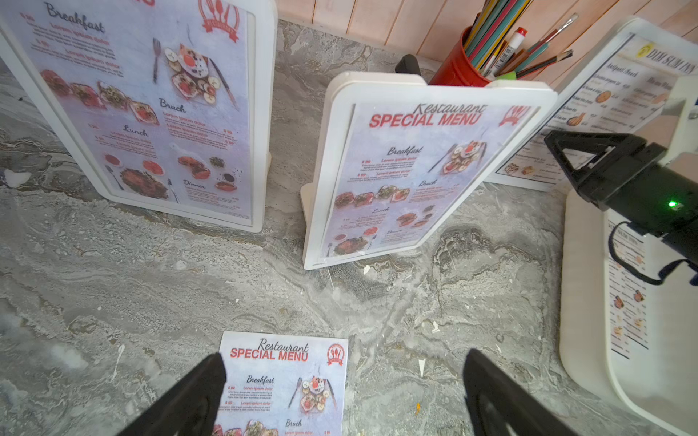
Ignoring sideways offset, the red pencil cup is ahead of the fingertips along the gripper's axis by 31.1 cm.
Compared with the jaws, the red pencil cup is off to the right.
